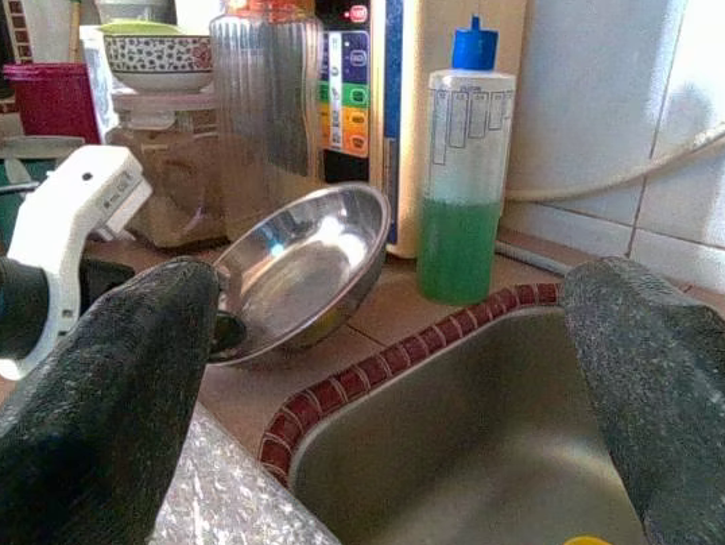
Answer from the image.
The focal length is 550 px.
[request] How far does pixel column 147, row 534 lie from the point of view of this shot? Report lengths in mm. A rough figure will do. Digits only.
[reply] 69
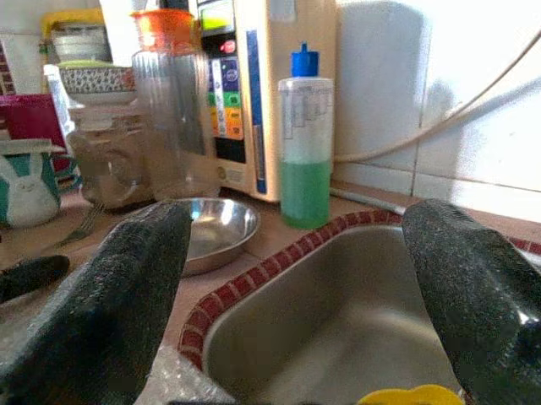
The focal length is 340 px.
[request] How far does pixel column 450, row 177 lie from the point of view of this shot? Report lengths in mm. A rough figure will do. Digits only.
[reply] 450
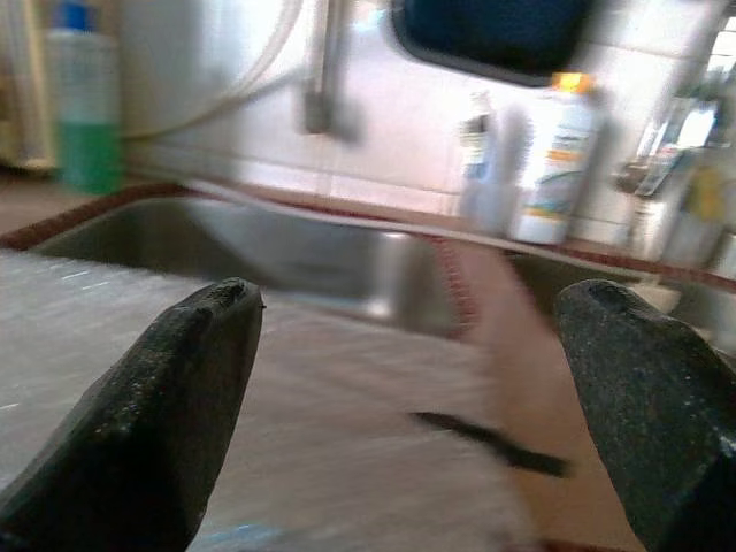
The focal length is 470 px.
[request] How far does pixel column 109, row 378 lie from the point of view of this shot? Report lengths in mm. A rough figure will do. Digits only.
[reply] 64
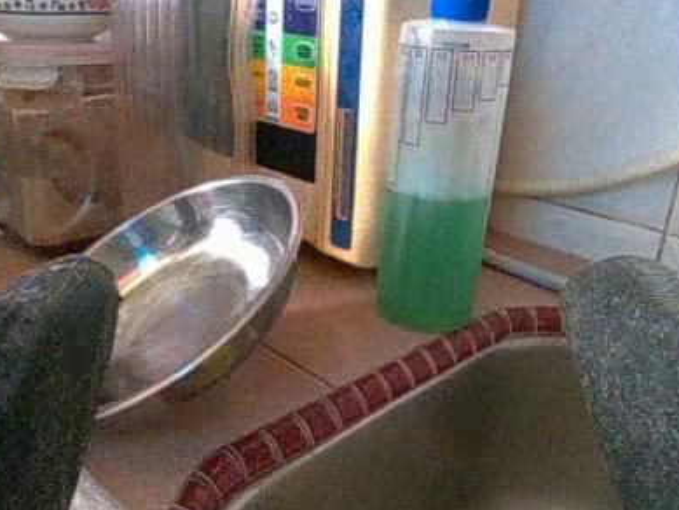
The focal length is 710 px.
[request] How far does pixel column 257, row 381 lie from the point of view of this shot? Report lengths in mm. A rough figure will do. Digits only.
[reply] 350
